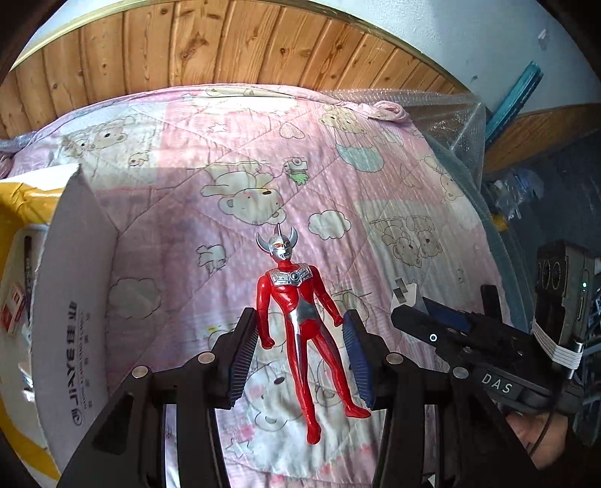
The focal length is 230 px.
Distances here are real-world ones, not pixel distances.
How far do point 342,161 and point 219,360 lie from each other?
37.5 centimetres

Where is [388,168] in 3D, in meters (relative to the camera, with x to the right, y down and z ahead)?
(0.179, -0.174, 0.419)

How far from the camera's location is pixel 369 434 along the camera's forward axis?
211 mm

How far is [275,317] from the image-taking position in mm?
241

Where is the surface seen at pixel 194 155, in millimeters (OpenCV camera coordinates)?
(-152, -143, 285)

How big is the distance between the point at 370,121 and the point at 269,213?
1.325ft

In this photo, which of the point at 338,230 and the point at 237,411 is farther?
the point at 338,230

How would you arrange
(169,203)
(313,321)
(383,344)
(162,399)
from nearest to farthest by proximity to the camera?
(162,399) < (383,344) < (313,321) < (169,203)

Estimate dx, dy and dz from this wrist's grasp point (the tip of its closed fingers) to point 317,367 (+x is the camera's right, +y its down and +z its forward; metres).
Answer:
(0.019, 0.089, 0.101)

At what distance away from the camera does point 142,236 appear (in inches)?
8.73

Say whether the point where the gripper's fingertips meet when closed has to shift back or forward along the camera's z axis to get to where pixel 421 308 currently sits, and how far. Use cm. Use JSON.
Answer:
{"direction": "forward", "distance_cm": 3.6}

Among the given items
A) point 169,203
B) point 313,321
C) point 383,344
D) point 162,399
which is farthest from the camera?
point 169,203

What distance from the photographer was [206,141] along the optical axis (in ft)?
1.00

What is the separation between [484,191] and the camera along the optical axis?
1.15 m

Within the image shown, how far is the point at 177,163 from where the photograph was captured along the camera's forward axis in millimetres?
271

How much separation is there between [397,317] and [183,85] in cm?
50.8

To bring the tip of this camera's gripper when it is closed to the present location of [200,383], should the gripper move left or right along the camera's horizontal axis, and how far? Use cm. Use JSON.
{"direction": "left", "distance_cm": 3.3}

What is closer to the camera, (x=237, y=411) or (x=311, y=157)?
(x=237, y=411)

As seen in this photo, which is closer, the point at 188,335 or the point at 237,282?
the point at 188,335

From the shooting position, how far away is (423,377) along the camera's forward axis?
0.07 m

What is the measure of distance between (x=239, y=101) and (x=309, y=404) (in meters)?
0.47

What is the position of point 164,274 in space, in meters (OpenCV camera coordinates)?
(-0.145, 0.021, 0.217)

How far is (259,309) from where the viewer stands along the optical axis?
11.9cm

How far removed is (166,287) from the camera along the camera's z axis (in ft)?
0.70

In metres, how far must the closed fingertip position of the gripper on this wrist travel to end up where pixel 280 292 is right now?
0.03

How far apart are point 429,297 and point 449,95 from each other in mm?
616

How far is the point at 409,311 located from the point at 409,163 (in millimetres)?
433
